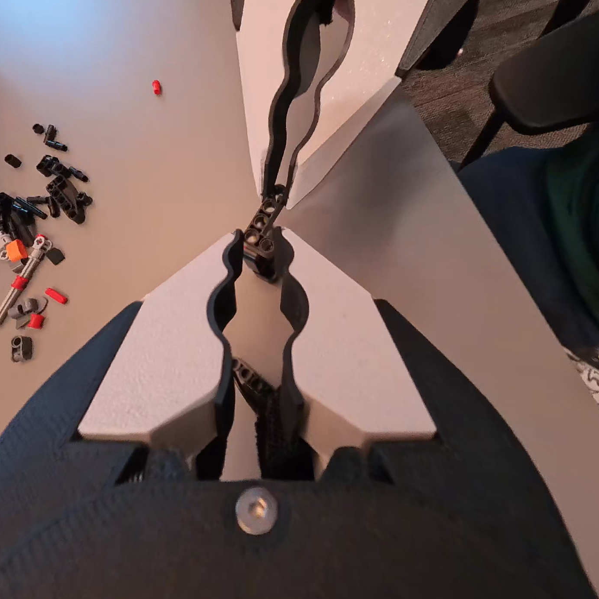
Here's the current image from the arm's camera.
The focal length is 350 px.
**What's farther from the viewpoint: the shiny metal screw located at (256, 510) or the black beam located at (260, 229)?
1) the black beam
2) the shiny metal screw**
1

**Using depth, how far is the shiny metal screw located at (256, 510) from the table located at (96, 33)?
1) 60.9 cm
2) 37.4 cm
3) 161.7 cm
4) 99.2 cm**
2

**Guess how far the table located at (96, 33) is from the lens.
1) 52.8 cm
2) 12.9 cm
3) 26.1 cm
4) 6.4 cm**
3

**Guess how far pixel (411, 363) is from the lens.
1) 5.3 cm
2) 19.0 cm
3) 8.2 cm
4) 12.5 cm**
3

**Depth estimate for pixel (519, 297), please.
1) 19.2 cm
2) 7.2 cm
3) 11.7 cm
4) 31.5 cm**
1

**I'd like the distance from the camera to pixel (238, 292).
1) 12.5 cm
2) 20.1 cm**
2

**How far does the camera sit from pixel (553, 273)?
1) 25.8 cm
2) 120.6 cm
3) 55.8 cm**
1

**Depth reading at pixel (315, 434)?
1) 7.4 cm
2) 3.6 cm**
1

